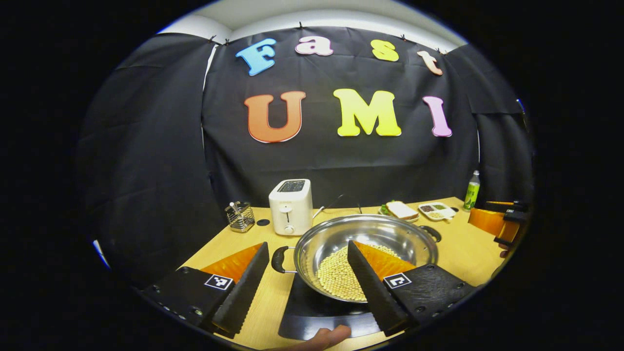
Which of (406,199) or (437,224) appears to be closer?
(437,224)

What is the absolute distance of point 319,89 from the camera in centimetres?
66.7

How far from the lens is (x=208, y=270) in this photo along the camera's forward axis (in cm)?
7.0

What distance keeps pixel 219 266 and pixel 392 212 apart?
1.911 ft

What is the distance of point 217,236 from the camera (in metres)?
0.425

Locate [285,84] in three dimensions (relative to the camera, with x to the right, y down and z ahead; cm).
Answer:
(-12.7, -54.1, 65.9)

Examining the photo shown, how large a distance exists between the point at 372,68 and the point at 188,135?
1.053m

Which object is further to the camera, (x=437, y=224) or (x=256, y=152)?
(x=256, y=152)

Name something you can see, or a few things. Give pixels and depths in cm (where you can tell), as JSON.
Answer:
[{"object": "white toaster", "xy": [291, 205], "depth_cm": 43.1}, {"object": "wire utensil basket", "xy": [240, 216]}, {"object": "pale wooden worktop", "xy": [468, 253]}, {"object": "wide shiny steel pot", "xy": [390, 234]}, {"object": "flat black induction cooktop", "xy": [317, 317]}]

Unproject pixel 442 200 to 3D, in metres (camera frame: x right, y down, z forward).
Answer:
(0.733, 0.142, 0.624)

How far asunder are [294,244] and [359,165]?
0.508m

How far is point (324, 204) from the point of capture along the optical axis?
75.4 cm

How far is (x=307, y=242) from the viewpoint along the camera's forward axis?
11.11 inches

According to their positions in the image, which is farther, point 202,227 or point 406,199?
point 406,199

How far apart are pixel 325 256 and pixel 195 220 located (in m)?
0.656

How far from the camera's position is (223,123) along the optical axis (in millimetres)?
673

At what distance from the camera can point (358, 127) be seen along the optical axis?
705 mm

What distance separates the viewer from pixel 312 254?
0.892 feet
